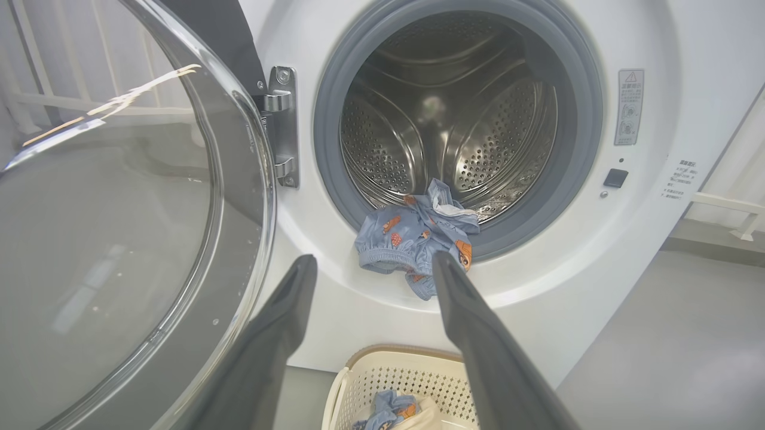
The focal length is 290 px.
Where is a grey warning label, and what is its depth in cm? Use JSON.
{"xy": [630, 76], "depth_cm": 30.0}
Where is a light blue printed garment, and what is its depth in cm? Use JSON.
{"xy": [423, 227], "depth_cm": 42.7}
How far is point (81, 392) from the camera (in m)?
0.20
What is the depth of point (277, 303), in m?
0.09
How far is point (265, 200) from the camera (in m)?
0.22
